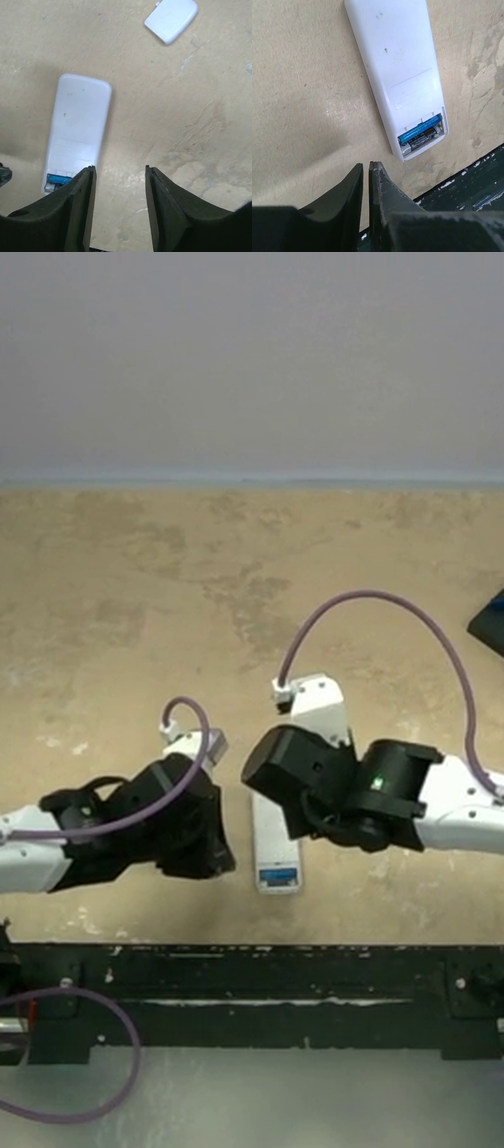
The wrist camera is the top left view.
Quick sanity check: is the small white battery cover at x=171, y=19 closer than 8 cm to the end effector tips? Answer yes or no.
no

